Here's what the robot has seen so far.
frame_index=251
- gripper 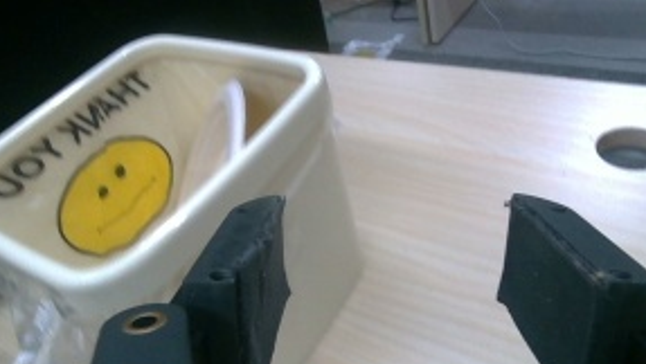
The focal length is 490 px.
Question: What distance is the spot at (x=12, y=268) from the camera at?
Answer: 20.0 centimetres.

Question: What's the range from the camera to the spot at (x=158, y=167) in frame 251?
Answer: 34.9 centimetres.

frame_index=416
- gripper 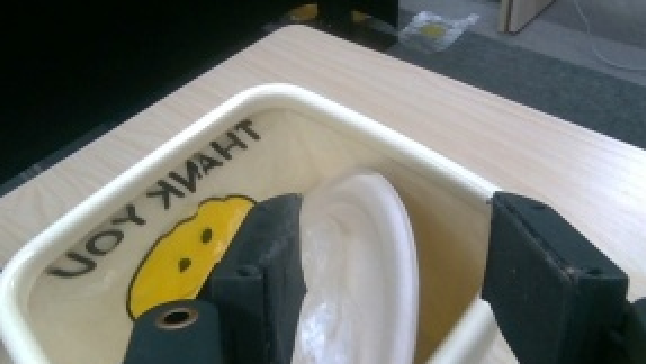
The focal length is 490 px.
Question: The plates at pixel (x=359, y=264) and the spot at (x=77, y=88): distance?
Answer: 124.2 centimetres.

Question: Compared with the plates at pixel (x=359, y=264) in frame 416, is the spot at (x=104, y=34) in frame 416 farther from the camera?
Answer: Yes.

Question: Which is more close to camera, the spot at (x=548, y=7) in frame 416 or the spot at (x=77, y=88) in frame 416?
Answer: The spot at (x=77, y=88) in frame 416.

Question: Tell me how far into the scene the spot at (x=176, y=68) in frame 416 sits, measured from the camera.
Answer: 142.4 centimetres.

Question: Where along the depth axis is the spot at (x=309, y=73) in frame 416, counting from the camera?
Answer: 52.5 centimetres.

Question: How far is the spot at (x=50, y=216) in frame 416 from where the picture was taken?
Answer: 42.7 centimetres.

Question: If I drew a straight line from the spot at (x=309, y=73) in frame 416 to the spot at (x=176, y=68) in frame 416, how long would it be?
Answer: 100.5 centimetres.

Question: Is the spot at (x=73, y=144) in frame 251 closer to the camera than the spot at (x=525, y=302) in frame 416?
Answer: No.

